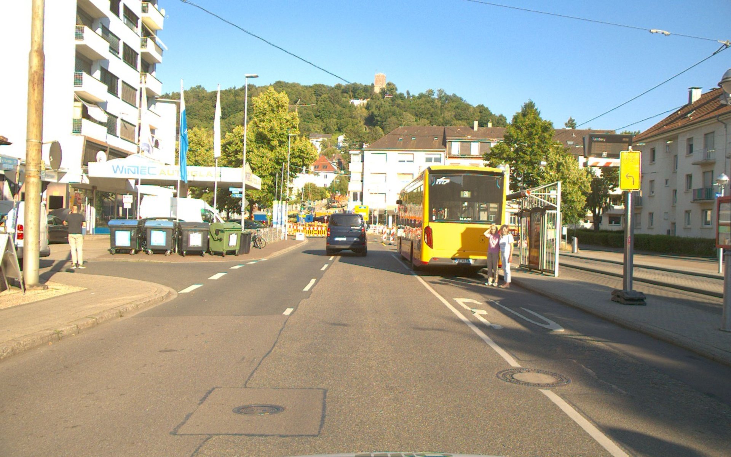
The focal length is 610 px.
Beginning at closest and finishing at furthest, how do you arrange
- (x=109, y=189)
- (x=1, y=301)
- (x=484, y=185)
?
(x=1, y=301) → (x=484, y=185) → (x=109, y=189)

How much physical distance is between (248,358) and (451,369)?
232cm

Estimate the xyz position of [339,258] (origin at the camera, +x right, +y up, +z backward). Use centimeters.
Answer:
(-143, -143, -2785)

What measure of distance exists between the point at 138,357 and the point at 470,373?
12.7 ft

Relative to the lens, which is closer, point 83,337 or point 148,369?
point 148,369

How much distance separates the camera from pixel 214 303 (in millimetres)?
12400

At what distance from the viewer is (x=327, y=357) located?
723 centimetres

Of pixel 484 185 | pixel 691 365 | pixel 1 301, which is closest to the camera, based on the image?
pixel 691 365

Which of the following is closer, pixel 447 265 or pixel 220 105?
pixel 447 265

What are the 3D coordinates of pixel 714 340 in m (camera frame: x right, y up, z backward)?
(4.59, -1.47, -8.22)

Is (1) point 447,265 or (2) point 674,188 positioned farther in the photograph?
(2) point 674,188

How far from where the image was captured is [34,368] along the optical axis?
6.74 m

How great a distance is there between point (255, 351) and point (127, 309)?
4482mm

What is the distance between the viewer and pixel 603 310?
11.3 meters

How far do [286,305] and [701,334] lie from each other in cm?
704

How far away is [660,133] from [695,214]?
28.8 feet

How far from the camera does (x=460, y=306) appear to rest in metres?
12.1

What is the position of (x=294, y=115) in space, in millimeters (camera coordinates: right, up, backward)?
(-7717, 10392, -61555)

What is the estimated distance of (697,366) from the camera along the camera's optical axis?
7.20 m

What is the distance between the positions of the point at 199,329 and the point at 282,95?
55.5 meters

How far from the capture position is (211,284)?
16.0 meters

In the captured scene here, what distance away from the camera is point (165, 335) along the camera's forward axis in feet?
28.5

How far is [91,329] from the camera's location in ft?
30.6
